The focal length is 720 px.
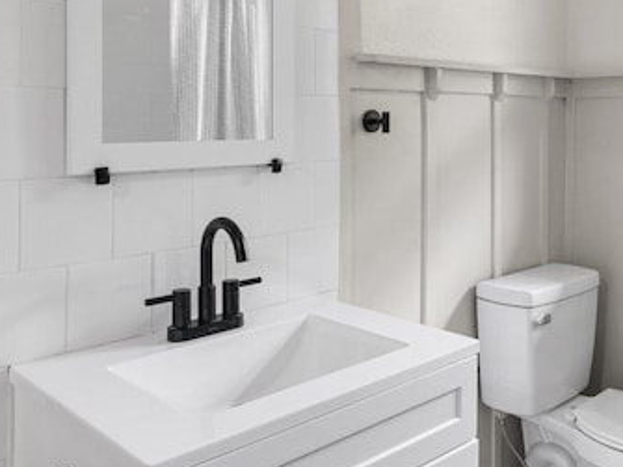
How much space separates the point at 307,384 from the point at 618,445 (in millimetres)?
1048

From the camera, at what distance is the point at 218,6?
1.50m

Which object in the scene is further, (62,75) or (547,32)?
(547,32)

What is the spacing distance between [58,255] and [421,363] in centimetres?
66

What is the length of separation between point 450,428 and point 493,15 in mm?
1320

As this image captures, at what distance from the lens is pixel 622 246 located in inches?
89.5

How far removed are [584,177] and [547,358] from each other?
0.71 metres

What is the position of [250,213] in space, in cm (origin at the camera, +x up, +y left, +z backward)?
(4, 13, -158)

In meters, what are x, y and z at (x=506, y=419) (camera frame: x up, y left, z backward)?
(-0.59, -0.61, -2.20)

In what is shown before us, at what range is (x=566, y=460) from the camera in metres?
2.01

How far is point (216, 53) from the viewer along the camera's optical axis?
150 cm

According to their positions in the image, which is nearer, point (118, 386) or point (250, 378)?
point (118, 386)

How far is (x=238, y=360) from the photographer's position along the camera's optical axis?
4.74 ft

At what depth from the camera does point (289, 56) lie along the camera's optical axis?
1.61 metres

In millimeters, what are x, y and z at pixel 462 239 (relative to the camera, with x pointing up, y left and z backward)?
(-16, -434, -2051)

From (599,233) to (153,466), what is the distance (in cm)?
186

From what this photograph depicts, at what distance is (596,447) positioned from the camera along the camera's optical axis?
1.82 metres

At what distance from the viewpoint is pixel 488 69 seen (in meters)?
2.03

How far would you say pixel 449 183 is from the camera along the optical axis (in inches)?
79.1

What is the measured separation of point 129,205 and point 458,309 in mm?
1032

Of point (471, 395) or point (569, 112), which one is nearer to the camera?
point (471, 395)

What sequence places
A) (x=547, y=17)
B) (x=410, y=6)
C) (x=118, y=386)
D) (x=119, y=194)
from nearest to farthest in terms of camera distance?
(x=118, y=386) < (x=119, y=194) < (x=410, y=6) < (x=547, y=17)

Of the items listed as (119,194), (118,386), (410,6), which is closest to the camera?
(118,386)
